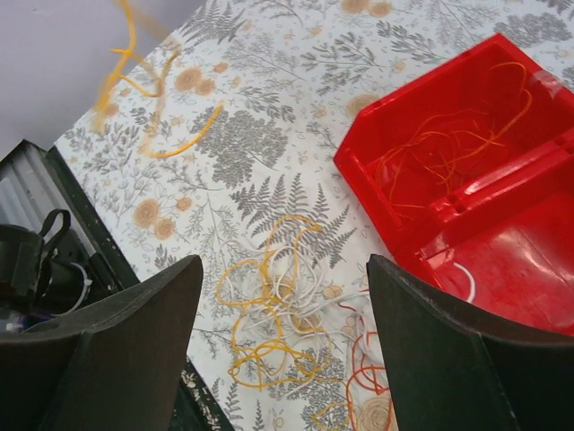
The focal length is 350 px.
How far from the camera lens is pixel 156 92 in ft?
1.783

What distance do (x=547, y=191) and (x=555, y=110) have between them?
6.6 cm

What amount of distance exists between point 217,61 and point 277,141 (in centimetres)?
19.2

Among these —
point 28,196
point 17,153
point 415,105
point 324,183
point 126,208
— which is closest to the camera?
point 415,105

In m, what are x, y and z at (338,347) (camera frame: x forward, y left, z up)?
(0.325, -0.047, -0.119)

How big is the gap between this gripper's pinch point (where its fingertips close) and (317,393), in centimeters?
21.9

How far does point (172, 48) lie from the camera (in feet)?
1.887

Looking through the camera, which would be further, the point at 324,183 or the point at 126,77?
the point at 126,77

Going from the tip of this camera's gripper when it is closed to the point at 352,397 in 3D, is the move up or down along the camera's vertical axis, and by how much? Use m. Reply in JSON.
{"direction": "down", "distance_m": 0.137}

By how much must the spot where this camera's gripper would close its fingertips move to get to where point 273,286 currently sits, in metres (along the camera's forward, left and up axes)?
(0.214, 0.013, -0.050)

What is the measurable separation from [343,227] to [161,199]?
241mm

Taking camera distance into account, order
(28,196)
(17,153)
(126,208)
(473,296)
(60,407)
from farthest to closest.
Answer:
(17,153)
(28,196)
(126,208)
(473,296)
(60,407)

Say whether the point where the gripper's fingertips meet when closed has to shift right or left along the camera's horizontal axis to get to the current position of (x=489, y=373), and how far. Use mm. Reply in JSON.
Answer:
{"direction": "right", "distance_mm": 37}

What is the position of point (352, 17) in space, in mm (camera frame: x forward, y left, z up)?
(478, -89, 276)

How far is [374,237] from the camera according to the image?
0.355 meters

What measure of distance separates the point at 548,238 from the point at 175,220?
0.392 m

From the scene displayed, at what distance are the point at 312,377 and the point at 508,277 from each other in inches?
7.67

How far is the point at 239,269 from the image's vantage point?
38.6 centimetres

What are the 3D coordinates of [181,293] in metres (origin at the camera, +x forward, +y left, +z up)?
(0.122, 0.037, -0.025)

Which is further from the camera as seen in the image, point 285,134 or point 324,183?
point 285,134

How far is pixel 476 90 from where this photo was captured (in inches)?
13.13

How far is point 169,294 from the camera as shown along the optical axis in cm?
10.9

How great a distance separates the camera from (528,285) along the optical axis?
0.296m

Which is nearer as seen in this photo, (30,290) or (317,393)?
(317,393)

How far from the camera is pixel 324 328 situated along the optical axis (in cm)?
33.6

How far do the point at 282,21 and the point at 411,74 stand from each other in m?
0.223

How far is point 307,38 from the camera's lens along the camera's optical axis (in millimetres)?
489
